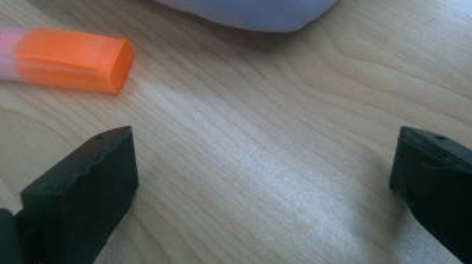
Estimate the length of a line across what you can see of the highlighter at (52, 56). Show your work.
True size ≈ 2.3 cm
Edge pixels: (49, 85), (56, 30)
Size in pixels = √((56 − 49)² + (85 − 30)²) = 55 px
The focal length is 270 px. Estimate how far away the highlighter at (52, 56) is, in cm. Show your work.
Depth = focal length × true size / size in pixels = 270 × 2.3 / 55 = 11.3 cm
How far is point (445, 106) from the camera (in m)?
0.11
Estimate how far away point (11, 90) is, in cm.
11.6
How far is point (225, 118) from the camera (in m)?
0.11
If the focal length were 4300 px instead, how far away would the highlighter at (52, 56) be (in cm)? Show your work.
Depth = focal length × true size / size in pixels = 4300 × 2.3 / 55 = 179.8 cm
